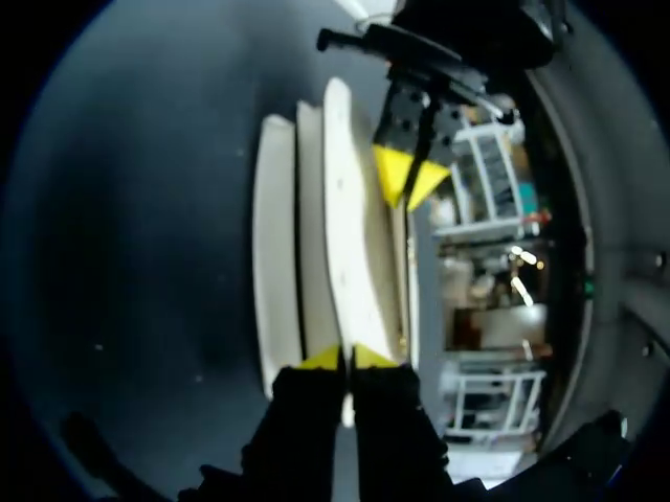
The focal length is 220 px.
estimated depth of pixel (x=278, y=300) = 0.130 meters
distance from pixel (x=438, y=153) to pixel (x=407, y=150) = 0.025 meters
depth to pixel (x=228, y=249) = 0.109 meters
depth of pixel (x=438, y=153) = 0.128 meters
